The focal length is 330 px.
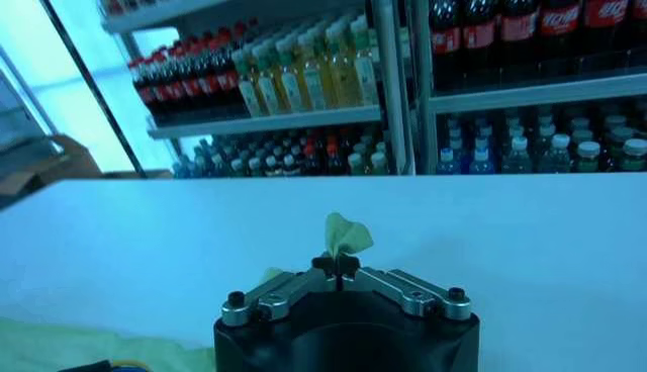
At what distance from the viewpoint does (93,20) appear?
233.3 cm

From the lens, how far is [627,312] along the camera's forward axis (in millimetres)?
307

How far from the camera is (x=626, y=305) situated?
313 mm

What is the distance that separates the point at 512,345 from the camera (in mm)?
305

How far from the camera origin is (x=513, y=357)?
0.296 metres

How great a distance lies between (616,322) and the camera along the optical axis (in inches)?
11.88

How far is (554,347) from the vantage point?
29.4cm

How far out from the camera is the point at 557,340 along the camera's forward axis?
0.300m

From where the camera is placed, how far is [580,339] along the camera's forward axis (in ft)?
0.972
